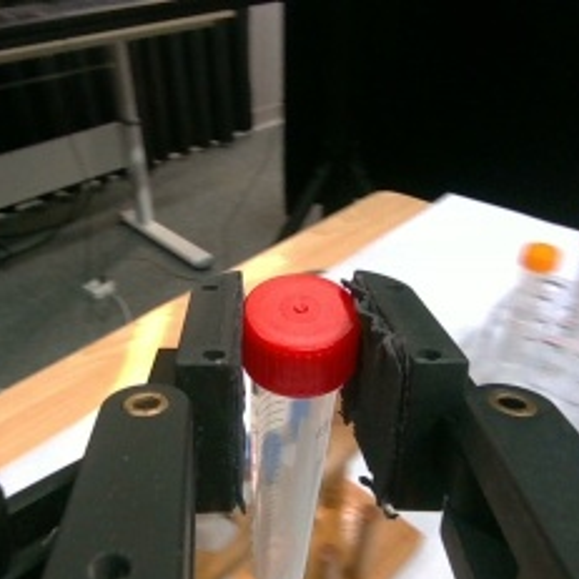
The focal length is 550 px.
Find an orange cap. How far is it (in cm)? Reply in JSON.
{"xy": [540, 256], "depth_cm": 33.8}
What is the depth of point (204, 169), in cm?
243.2
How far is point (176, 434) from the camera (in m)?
0.063
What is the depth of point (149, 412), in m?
0.067
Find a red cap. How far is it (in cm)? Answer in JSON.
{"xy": [302, 324], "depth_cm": 8.5}
